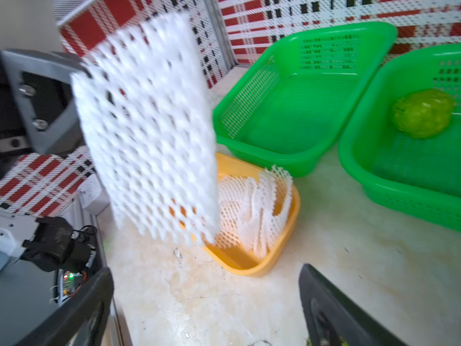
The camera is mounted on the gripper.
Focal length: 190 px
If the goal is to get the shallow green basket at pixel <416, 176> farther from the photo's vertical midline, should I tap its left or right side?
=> left
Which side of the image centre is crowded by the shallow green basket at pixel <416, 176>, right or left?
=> right
